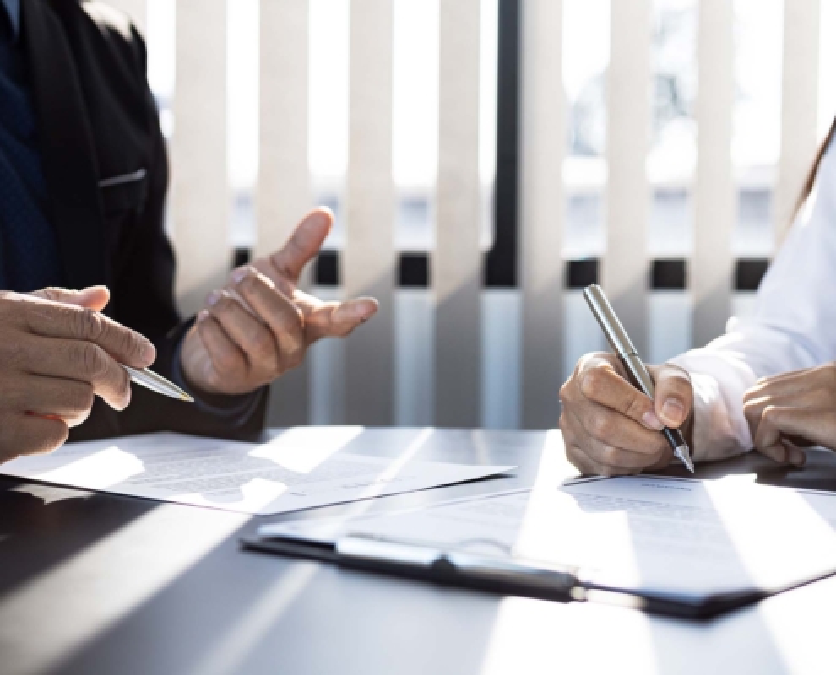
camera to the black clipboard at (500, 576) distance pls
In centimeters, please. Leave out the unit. 72.6
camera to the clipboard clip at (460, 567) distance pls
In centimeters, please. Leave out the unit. 73.5
